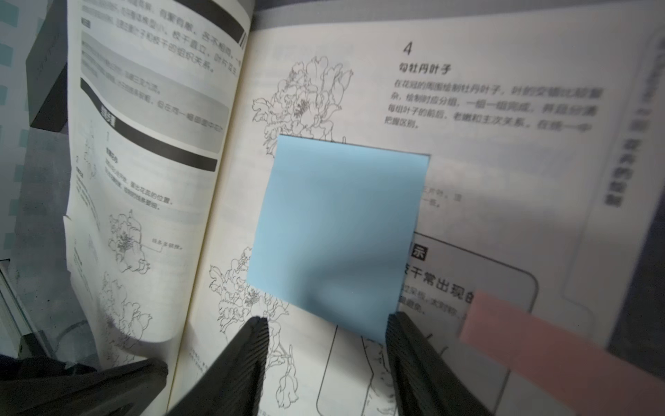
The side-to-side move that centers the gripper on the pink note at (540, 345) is 7.0 cm right.
